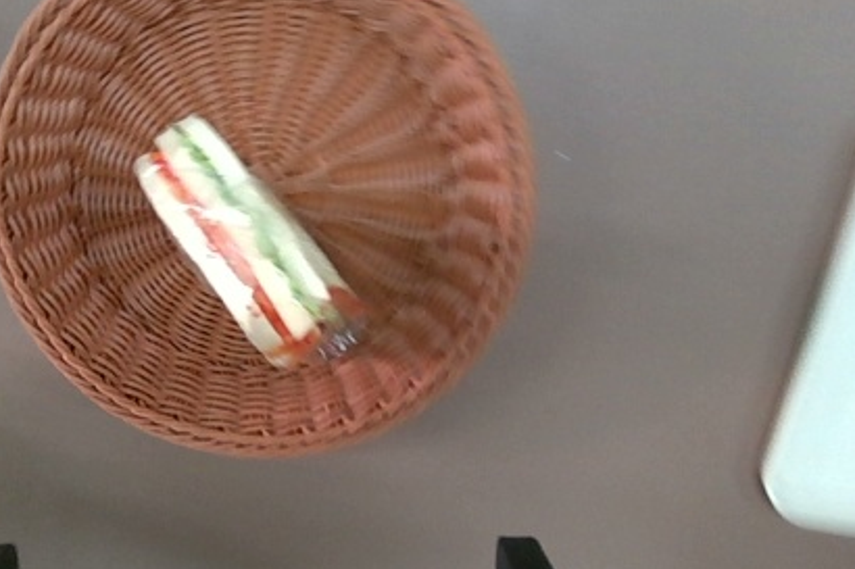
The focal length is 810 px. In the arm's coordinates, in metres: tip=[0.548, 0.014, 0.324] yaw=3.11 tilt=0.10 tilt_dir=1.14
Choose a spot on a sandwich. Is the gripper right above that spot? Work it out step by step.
Sandwich: pixel (245, 246)
Spot straight below the gripper: (305, 233)
Gap right in the image: about -0.029 m
Gap up in the image: about -0.005 m
Image right, in the arm's axes = (cos(yaw), sin(yaw)) = (cos(3.11), sin(3.11)) = (-1.000, 0.032)
Image up, in the arm's axes = (-sin(yaw), cos(yaw)) = (-0.032, -1.000)
Move = gap right * image right + gap up * image up = -0.029 * (-1.000, 0.032) + (-0.005) * (-0.032, -1.000) = (0.029, 0.004) m
New position = tip + move = (0.548, 0.014) + (0.029, 0.004) = (0.577, 0.018) m
Length of the move = sqrt(0.029^2 + 0.004^2) = 0.029 m
Lined up (within 0.02 m)? 0.029 >= 0.02, so no
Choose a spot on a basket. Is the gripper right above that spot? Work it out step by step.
Basket: pixel (88, 99)
Spot straight below the gripper: (305, 233)
Gap right in the image: about -0.126 m
Gap up in the image: about 0.062 m
Image right, in the arm's axes = (cos(yaw), sin(yaw)) = (cos(3.11), sin(3.11)) = (-1.000, 0.032)
Image up, in the arm's axes = (-sin(yaw), cos(yaw)) = (-0.032, -1.000)
Move = gap right * image right + gap up * image up = -0.126 * (-1.000, 0.032) + 0.062 * (-0.032, -1.000) = (0.124, -0.066) m
New position = tip + move = (0.548, 0.014) + (0.124, -0.066) = (0.672, -0.052) m
Length of the move = sqrt(0.124^2 + (-0.066)^2) = 0.140 m
Lined up (within 0.02 m)? 0.140 >= 0.02, so no
